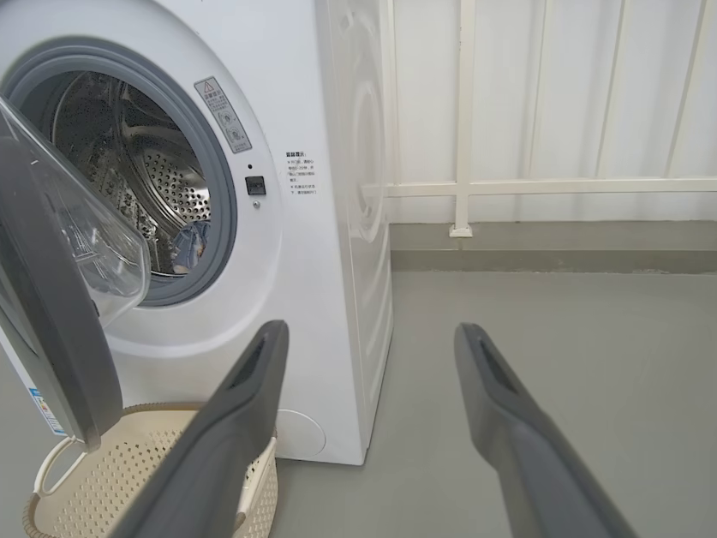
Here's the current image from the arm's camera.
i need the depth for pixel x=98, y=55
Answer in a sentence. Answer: The camera sees pixel x=98, y=55 at a depth of 0.419 metres.
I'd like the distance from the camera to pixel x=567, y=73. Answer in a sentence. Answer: Along the camera's viewing axis, pixel x=567, y=73 is 1.047 metres out.
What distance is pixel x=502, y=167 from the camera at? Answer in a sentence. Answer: Looking through the camera, pixel x=502, y=167 is about 1.172 metres away.
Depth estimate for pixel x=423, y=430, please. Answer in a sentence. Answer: Measured from the camera, pixel x=423, y=430 is 0.680 metres away.
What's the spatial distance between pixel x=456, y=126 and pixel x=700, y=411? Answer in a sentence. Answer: The actual distance between pixel x=456, y=126 and pixel x=700, y=411 is close to 0.810 metres.
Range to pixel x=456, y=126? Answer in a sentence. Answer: The range from the camera to pixel x=456, y=126 is 1.115 metres.
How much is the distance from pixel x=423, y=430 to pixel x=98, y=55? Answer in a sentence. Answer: Measured point to point, pixel x=423, y=430 and pixel x=98, y=55 are 0.657 metres apart.
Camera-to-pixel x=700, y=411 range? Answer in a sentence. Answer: The distance from the camera to pixel x=700, y=411 is 0.662 metres.
